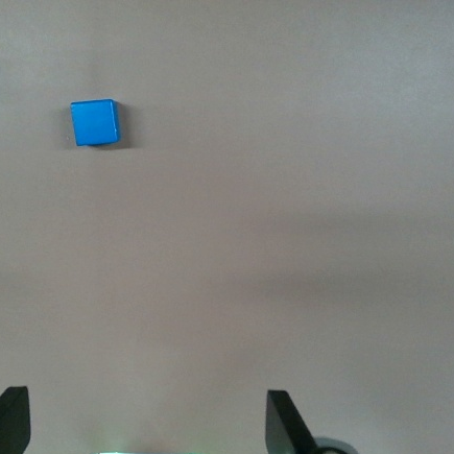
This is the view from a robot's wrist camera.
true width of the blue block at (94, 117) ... 52 millimetres
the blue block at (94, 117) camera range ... 465 millimetres
